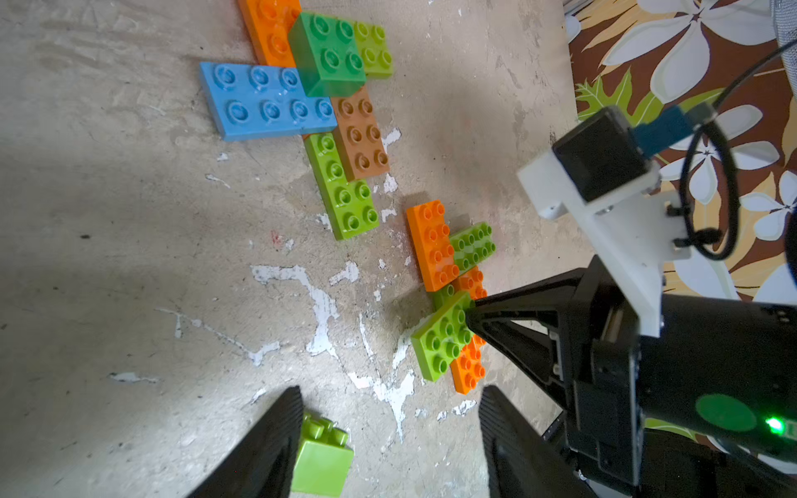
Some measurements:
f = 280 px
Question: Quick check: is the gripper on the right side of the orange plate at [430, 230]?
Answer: No.

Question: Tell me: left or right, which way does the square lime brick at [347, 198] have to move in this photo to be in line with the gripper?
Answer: Right.

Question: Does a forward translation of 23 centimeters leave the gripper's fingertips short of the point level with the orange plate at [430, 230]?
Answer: No.

